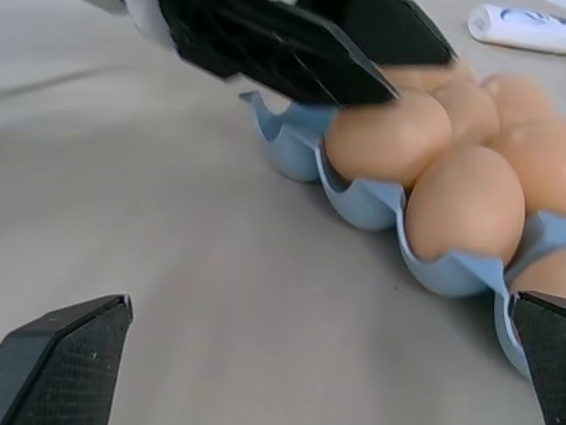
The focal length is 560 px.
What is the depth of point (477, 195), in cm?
19.1
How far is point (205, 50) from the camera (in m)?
0.214
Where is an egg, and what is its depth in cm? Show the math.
Position in the image: (465, 205)
Opposite edges: (408, 203), (524, 205)
Size in the image = √((524 - 408)² + (205 - 203)²) = 116 px
Real size ≈ 4.1 cm
Depth = focal length · real size / size in the image = 560 · 4.1 / 116 = 19.8 cm
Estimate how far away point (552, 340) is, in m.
0.090
